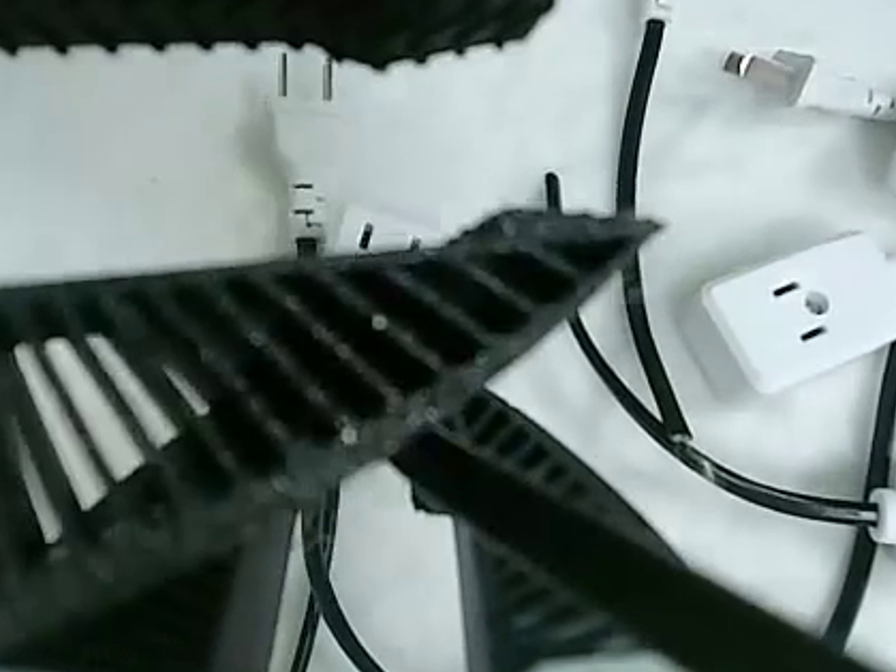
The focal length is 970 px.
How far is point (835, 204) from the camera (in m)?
0.264
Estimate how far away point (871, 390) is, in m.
0.241
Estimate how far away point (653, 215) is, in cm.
26.6
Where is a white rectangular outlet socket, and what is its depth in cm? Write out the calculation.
Pixel: (802, 309)
Edge pixels: (794, 254), (834, 367)
Span in pixels = sqrt((834 - 794)^2 + (367 - 254)^2) = 120 px
Physical span: about 2.8 cm
Depth = focal length * physical span / span in pixels = 970 * 2.8 / 120 = 22.6 cm
